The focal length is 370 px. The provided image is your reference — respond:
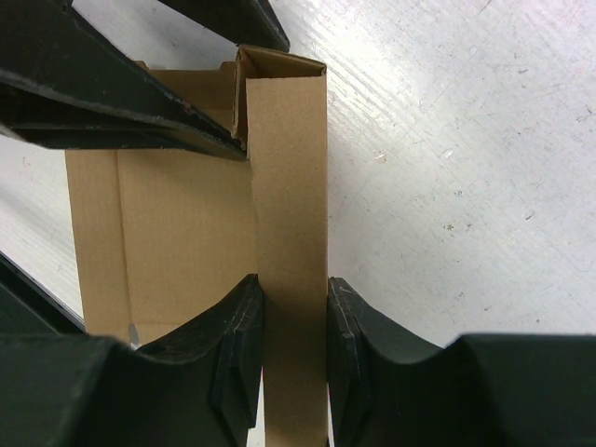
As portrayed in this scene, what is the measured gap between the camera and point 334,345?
100mm

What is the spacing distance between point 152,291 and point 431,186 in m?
0.163

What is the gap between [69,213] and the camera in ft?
0.703

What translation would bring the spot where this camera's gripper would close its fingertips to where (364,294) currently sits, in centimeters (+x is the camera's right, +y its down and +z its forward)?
(4.1, 2.2, 5.5)

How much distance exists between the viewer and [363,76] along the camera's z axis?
18.2 cm

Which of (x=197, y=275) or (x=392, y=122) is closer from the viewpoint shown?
(x=392, y=122)

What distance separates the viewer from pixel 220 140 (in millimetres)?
130

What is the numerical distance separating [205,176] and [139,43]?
3.04 inches

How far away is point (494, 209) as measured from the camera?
0.188 meters

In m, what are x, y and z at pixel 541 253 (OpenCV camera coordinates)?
(0.128, 0.016, 0.189)

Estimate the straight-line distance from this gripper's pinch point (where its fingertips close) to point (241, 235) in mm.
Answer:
60

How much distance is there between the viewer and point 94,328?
0.212 metres

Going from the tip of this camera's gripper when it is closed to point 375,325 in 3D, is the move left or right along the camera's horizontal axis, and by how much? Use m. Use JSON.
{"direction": "right", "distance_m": 0.022}

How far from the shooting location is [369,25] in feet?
0.581

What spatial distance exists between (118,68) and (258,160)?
4.4cm

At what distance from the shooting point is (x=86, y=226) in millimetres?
202

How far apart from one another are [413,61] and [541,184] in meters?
0.089

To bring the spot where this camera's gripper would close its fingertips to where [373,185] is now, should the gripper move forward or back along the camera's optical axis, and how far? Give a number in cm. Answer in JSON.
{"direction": "forward", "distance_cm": 4.3}

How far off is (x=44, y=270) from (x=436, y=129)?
0.793ft

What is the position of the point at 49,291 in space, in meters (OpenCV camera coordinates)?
(-0.154, 0.044, 0.226)

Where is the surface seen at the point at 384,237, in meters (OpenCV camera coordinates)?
(0.047, 0.008, 0.197)

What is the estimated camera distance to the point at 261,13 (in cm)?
13.6

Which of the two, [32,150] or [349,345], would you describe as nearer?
[349,345]

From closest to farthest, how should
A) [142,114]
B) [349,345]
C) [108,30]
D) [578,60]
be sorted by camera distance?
1. [349,345]
2. [142,114]
3. [578,60]
4. [108,30]

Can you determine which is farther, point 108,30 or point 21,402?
point 108,30

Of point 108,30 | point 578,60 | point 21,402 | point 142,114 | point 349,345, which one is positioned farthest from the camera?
point 108,30

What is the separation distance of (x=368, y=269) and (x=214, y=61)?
0.448ft
